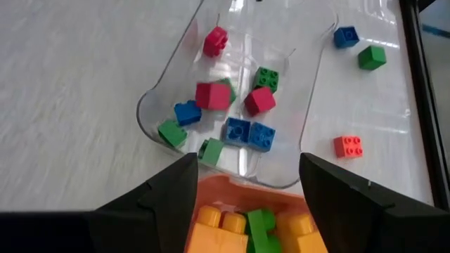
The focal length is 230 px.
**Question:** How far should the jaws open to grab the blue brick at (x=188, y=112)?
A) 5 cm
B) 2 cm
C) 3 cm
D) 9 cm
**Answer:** C

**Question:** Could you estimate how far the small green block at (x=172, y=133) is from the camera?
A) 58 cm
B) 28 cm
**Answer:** B

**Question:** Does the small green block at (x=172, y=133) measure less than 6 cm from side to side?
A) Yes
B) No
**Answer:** A

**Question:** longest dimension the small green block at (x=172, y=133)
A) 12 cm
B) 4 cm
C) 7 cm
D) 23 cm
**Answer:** B

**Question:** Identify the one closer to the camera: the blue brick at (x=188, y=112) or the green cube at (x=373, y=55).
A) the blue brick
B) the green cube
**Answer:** A

